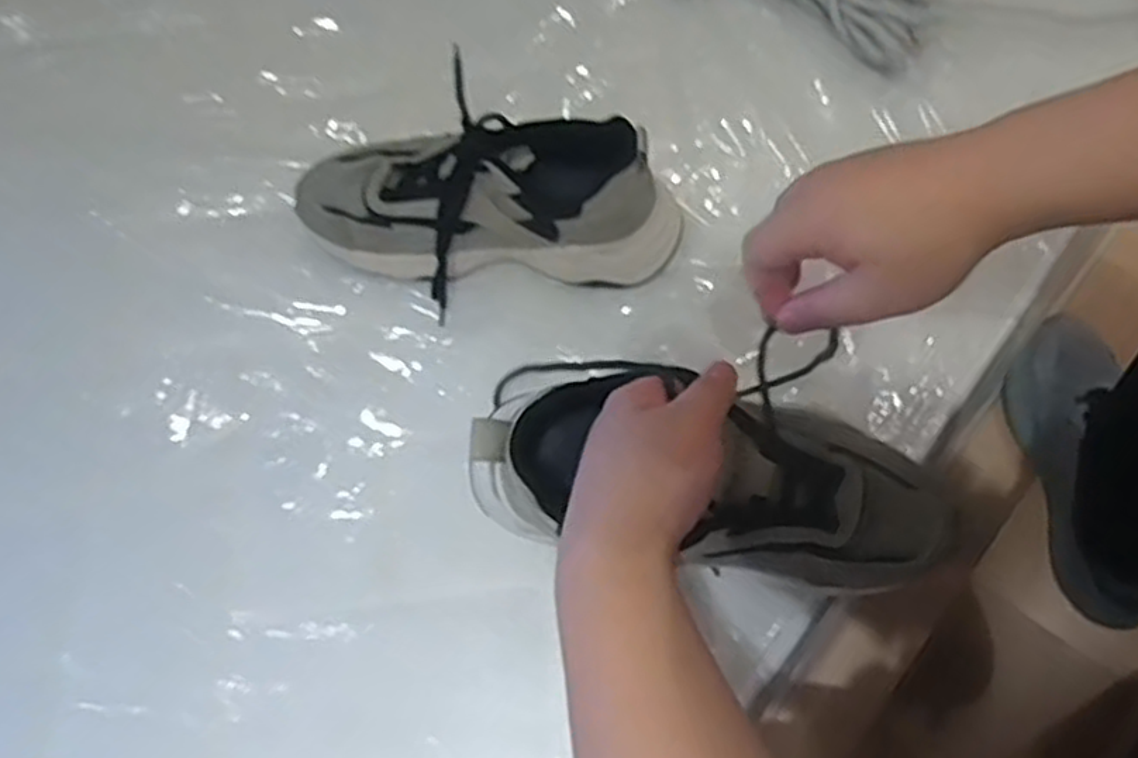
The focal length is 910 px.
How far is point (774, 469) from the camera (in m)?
0.447
